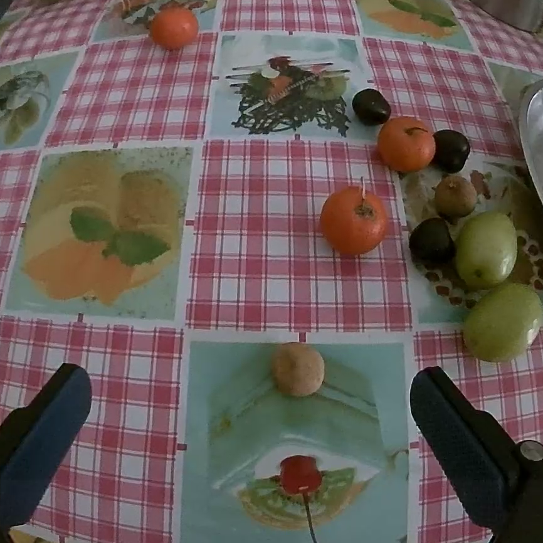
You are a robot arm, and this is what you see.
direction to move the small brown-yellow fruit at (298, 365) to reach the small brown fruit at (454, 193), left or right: right
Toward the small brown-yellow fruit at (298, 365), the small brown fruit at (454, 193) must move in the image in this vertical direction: down.
